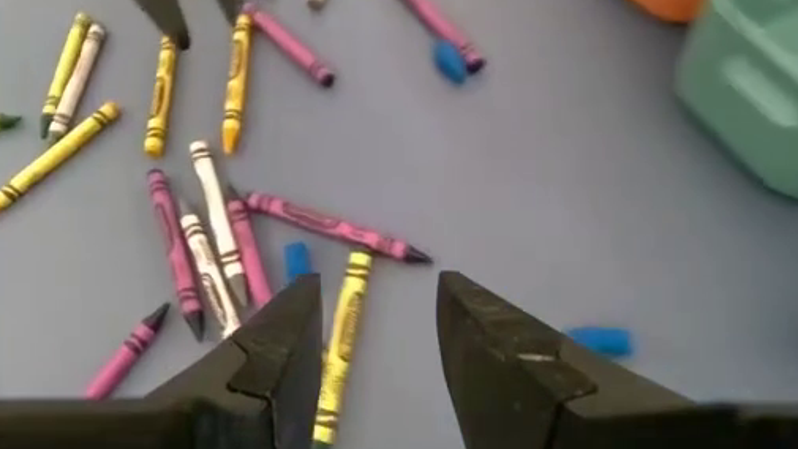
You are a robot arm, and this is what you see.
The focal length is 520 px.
Need to align with the green tray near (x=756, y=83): what's my horizontal and vertical correction, in centimetres? right 14.6 cm, up 3.5 cm
What's the forward offset of the green tray from the fingertips along the tool axis, in centimetres? 9.8 cm
How distant is the yellow crayon near (x=78, y=136) from the gripper fingertips, in centimetres? 23.4 cm
